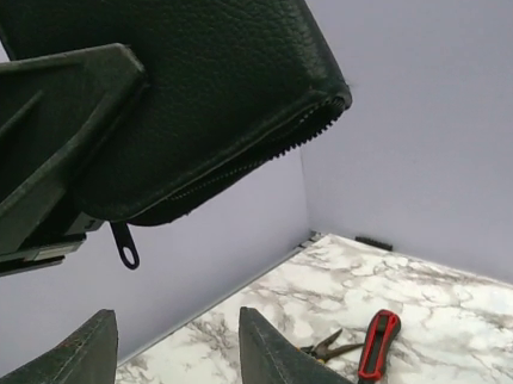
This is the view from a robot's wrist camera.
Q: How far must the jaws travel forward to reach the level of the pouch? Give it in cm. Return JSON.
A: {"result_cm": 2.6}
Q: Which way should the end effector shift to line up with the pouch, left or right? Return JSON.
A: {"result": "right"}
